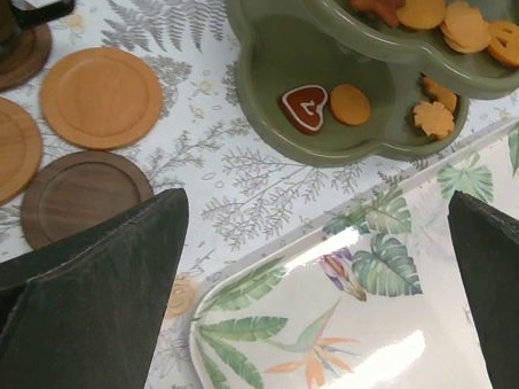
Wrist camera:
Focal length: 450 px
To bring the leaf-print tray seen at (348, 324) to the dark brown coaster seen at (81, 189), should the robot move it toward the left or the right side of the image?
left

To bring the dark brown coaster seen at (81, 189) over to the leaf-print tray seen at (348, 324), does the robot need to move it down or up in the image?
down

